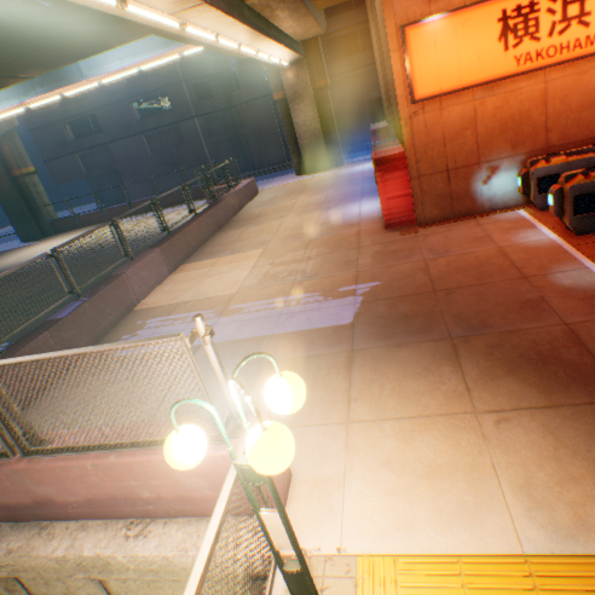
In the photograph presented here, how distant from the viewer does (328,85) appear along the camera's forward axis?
21100 mm

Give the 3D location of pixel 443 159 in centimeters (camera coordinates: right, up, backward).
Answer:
(368, 352, -942)

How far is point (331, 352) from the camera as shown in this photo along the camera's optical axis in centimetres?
628

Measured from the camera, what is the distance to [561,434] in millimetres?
3982

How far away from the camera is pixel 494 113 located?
344 inches

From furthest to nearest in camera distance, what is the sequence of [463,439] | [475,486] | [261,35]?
[261,35] > [463,439] > [475,486]

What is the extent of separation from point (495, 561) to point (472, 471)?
0.82 meters

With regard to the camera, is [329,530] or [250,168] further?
[250,168]

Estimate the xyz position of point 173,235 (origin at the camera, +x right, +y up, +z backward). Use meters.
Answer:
(-4.15, 2.15, -12.93)

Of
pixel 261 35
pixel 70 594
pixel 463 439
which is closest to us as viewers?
pixel 463 439

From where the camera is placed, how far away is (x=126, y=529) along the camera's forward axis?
4369 mm

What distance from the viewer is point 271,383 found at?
8.63 feet

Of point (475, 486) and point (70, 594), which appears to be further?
point (70, 594)

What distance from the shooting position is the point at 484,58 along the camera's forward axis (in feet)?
26.6

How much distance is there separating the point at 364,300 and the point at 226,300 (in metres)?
3.47

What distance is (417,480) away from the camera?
13.1 ft

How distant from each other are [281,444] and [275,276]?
777 cm

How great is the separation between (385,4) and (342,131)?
25435 millimetres

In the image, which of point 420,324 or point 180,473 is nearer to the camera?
point 180,473

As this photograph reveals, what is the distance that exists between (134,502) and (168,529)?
46 centimetres

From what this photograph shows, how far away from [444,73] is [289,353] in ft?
23.6

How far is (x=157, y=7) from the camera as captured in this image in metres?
7.34

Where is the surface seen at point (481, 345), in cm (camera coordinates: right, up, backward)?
(260, -64, -547)
